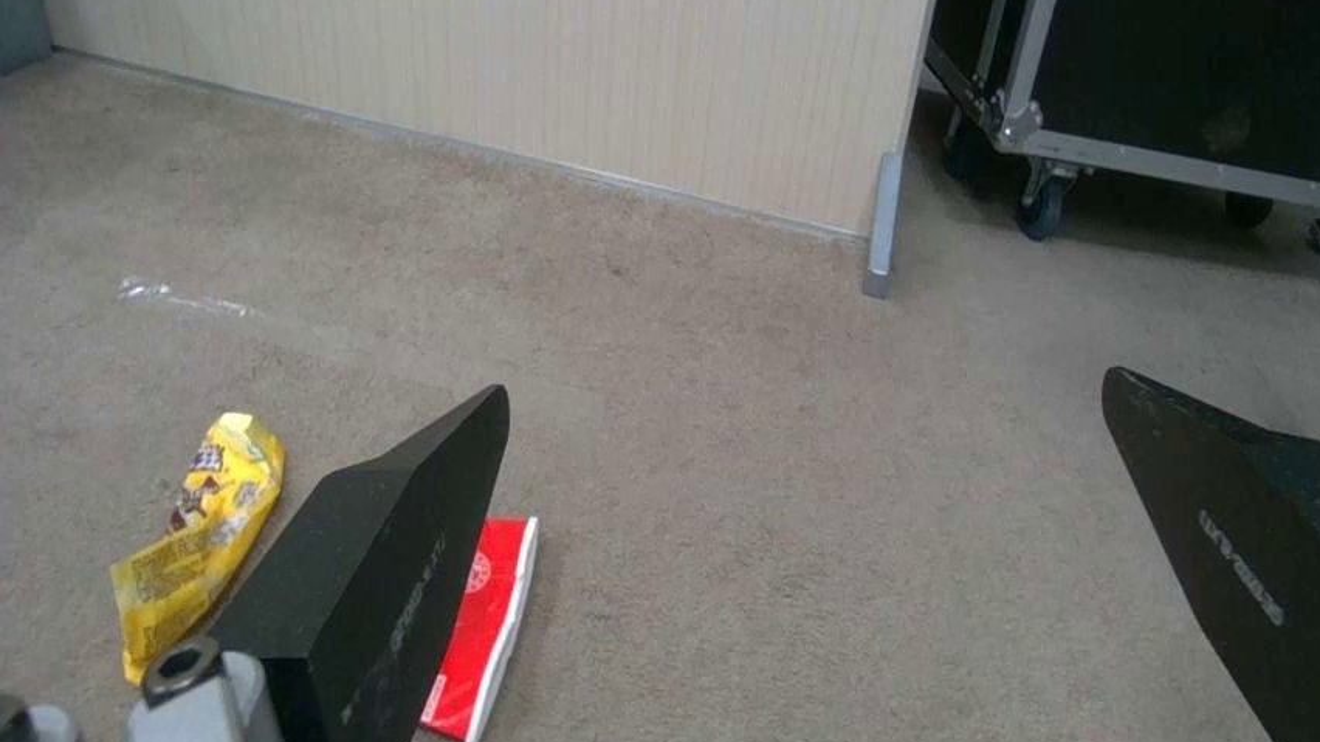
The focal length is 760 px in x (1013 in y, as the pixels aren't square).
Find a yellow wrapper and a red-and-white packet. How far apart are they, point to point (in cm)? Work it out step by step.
Yellow wrapper: pixel (194, 532), depth: about 54.1 cm
Red-and-white packet: pixel (482, 609), depth: about 57.2 cm
Difference across the image: about 20.4 cm
Depth difference = 57.2 - 54.1 = 3.1 cm
Total distance = sqrt(difference across the image^2 + depth difference^2) = sqrt(20.4^2 + 3.1^2) = 20.6 cm
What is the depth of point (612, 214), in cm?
105.9
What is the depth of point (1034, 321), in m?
1.083
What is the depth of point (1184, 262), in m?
1.327
